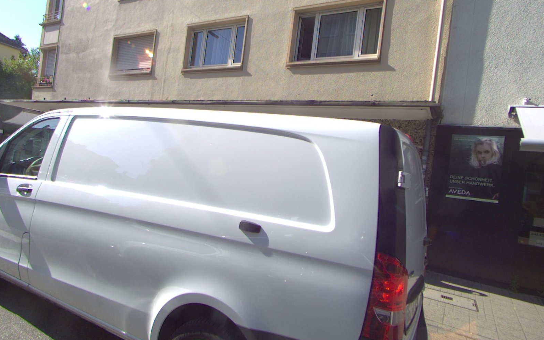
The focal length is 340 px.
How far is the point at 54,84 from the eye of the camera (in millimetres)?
14000

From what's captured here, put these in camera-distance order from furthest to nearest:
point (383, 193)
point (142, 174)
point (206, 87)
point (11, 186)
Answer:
point (206, 87)
point (11, 186)
point (142, 174)
point (383, 193)

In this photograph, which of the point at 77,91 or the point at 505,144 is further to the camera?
the point at 77,91

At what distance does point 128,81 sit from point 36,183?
992 cm

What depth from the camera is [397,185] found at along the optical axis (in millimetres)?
1555

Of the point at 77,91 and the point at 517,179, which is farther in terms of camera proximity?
the point at 77,91

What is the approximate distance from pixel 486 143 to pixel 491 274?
2323 millimetres

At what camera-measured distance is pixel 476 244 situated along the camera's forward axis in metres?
6.45

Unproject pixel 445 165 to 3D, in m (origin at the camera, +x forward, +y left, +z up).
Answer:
(6.83, -3.40, 0.08)

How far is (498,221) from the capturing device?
6.37 m

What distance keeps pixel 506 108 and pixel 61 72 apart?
15.4 m

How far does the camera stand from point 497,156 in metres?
6.44

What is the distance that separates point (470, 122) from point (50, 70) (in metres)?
16.3

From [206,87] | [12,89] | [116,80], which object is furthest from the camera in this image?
[12,89]

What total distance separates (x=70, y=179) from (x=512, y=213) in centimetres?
690

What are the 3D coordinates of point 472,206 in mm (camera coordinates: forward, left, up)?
(6557, -3766, -665)

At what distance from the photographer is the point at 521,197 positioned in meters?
6.19

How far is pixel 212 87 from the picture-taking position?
32.3ft

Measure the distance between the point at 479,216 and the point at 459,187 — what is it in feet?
2.12

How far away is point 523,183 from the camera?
6208mm

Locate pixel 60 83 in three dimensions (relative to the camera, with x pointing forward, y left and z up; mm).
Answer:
(13804, 8893, 3492)

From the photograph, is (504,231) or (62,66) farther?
(62,66)

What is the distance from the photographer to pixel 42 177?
277 centimetres
